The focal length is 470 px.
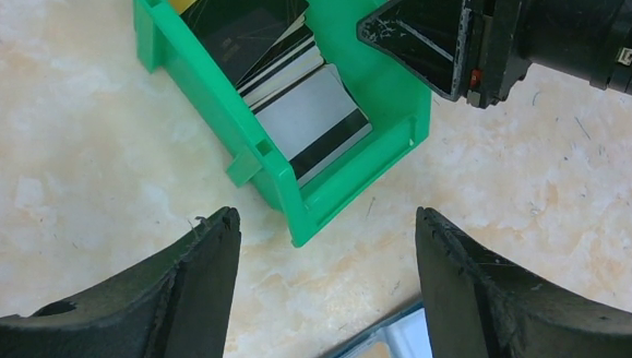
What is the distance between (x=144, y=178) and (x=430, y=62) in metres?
0.178

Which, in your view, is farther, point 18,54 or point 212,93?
point 18,54

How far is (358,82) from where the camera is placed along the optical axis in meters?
0.323

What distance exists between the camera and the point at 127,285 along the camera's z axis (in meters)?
0.087

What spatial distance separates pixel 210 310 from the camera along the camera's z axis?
0.372 feet

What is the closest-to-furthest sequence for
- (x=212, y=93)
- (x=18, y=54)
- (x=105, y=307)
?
(x=105, y=307) < (x=212, y=93) < (x=18, y=54)

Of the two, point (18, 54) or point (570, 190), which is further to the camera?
point (570, 190)

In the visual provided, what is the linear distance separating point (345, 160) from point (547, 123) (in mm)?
215

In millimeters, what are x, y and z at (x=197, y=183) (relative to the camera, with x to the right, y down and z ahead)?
(-73, 3, 293)

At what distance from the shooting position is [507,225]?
0.365m

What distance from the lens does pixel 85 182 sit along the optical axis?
273 millimetres

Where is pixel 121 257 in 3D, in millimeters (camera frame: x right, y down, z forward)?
(-111, 44, 272)

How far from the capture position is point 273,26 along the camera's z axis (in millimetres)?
295

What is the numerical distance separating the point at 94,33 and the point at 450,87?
21.6cm

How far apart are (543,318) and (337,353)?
249 millimetres

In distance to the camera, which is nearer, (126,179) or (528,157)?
(126,179)

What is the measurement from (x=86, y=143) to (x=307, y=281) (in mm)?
157

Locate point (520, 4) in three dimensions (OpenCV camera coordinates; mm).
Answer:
(79, -67, 177)

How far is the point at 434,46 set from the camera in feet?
0.795

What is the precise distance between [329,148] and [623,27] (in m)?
0.180

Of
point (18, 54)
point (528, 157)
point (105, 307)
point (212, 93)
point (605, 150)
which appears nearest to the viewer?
point (105, 307)

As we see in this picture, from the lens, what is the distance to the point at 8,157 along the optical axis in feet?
0.859

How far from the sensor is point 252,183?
304 mm
